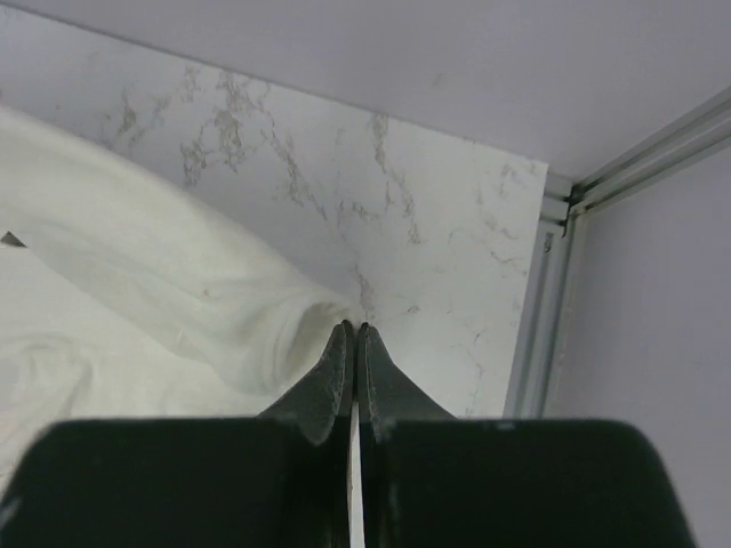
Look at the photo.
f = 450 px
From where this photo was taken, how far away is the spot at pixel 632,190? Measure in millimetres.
447 millimetres
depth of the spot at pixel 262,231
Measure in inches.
17.7 inches
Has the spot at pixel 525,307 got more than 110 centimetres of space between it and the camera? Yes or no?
no
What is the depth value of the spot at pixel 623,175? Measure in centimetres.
44.4 centimetres
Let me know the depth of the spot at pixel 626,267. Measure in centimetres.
42.8 centimetres
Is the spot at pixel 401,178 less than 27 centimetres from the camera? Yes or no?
no
